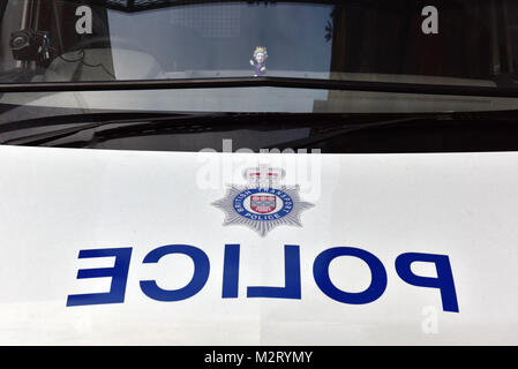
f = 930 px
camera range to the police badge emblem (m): 2.5
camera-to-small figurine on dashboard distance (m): 2.7
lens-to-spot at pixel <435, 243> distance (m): 2.4
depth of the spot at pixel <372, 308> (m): 2.2
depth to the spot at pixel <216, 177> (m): 2.6
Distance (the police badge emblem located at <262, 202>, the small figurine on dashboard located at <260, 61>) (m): 0.5
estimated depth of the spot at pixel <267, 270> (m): 2.3
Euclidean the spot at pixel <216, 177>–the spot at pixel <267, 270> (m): 0.4
